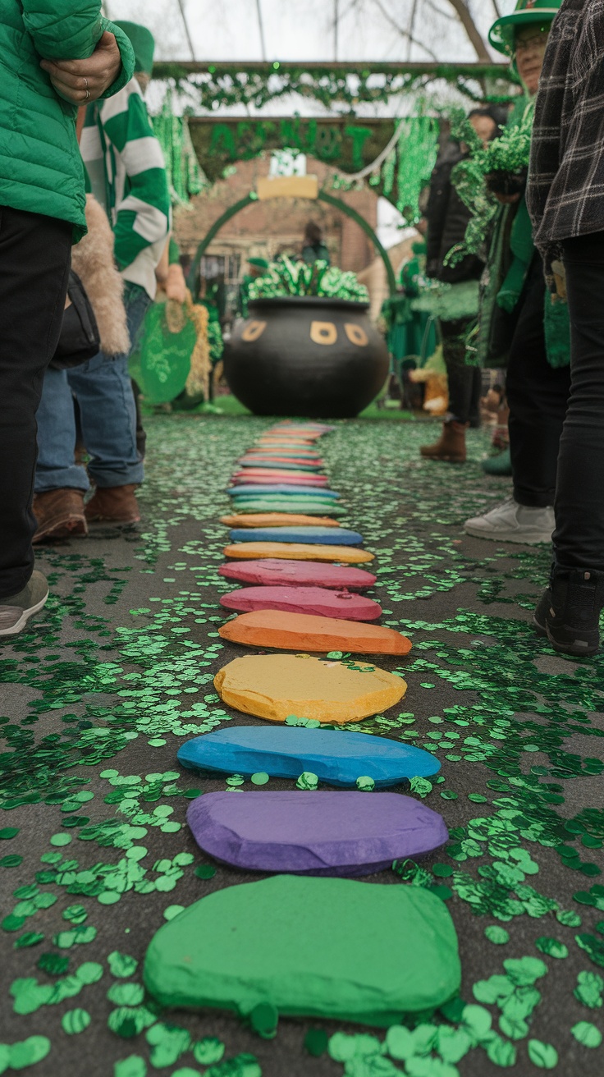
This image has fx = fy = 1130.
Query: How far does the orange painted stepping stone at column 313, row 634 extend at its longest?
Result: I'd put the orange painted stepping stone at column 313, row 634 at 38 cm.
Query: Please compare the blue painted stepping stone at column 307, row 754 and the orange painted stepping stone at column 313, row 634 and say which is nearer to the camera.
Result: Closer: the blue painted stepping stone
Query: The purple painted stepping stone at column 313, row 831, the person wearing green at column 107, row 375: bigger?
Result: The person wearing green wins.
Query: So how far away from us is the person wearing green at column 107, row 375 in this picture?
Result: 324 cm, roughly.
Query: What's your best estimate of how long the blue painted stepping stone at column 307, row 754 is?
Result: Around 39 cm, longest side.
